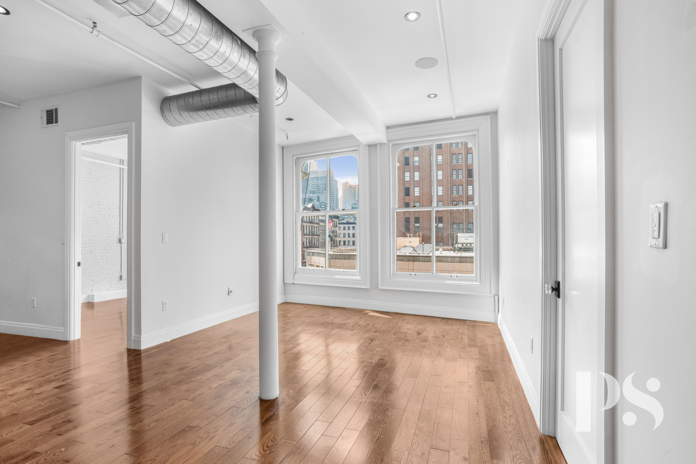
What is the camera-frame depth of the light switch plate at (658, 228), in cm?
98.0
